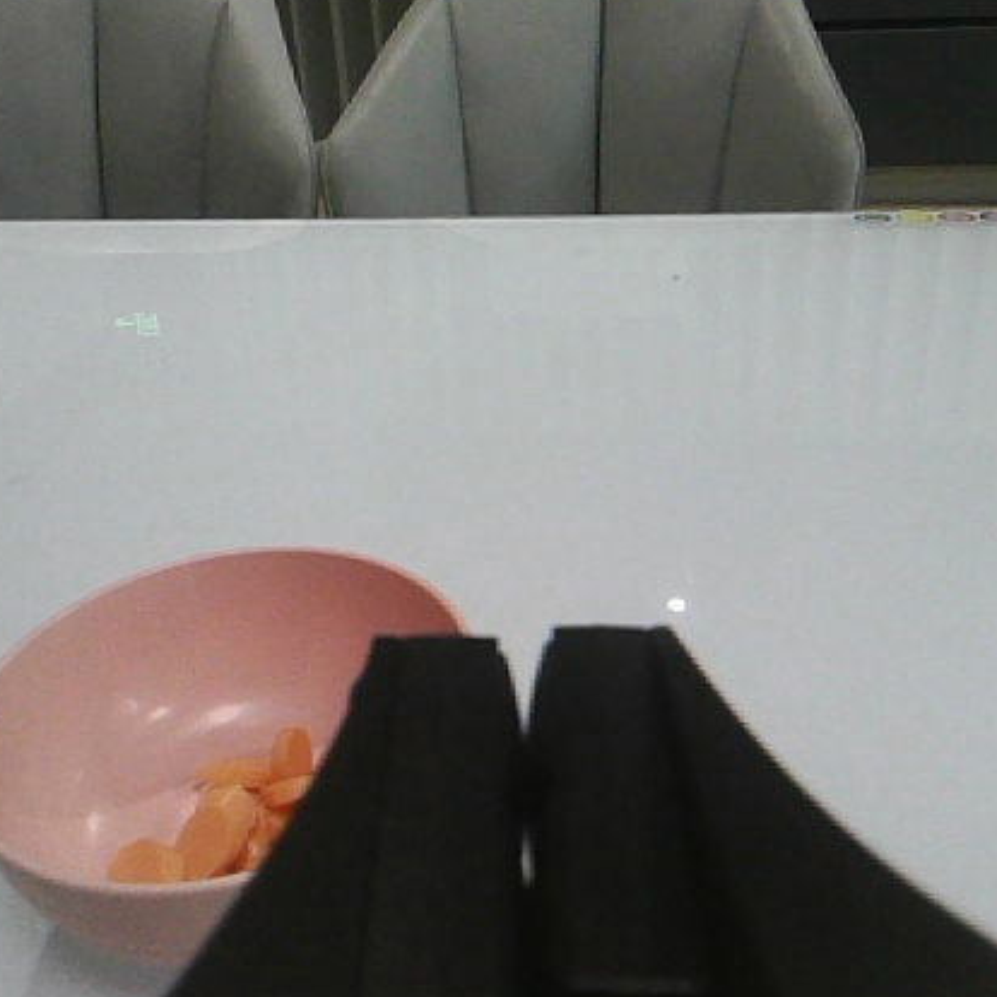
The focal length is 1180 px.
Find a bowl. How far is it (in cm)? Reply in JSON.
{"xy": [179, 668], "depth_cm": 37.7}
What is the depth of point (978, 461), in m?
0.53
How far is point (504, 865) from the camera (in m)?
0.08
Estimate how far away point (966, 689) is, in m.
0.39
